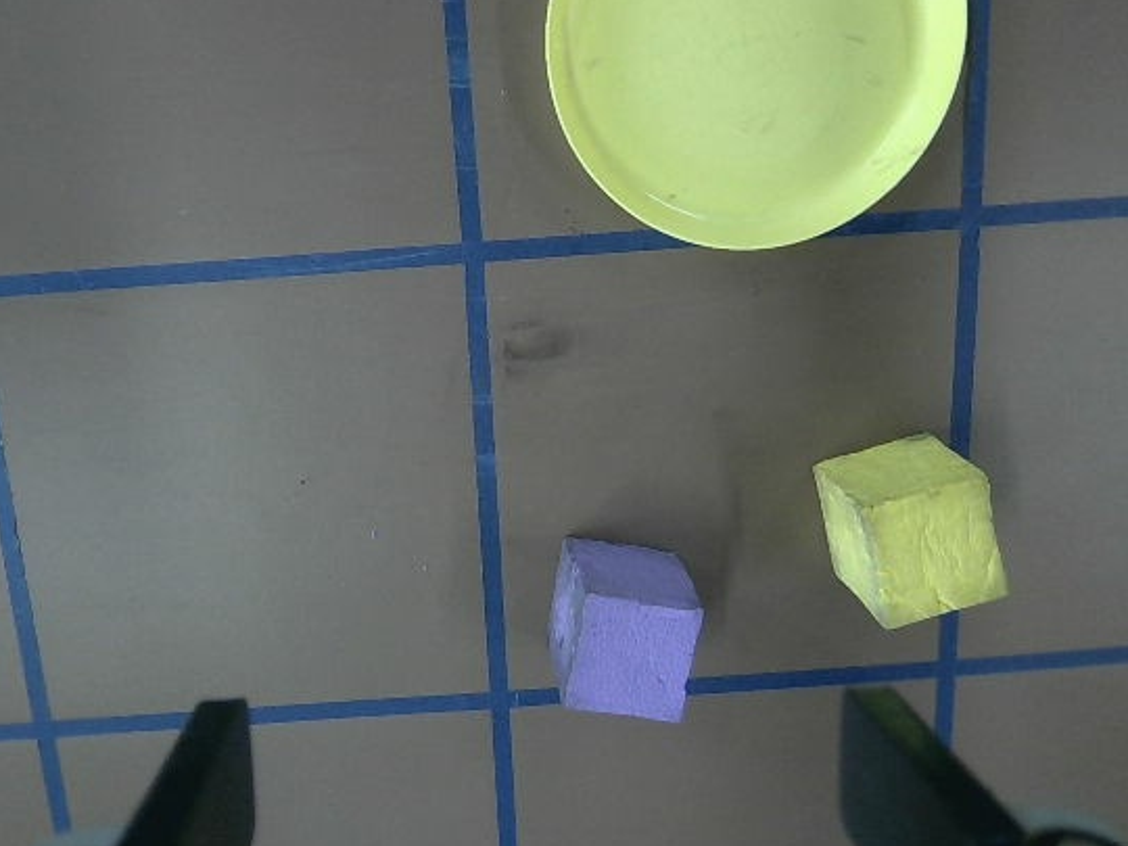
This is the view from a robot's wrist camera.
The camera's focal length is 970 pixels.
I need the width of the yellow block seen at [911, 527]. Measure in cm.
Probably around 7.9cm.
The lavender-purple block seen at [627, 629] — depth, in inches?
The lavender-purple block seen at [627, 629] sits about 17.0in away.
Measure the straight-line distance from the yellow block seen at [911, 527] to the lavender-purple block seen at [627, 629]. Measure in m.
They're about 0.133m apart.
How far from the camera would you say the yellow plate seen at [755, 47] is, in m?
Estimated at 0.433m.
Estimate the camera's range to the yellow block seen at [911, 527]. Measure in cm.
About 42.6cm.
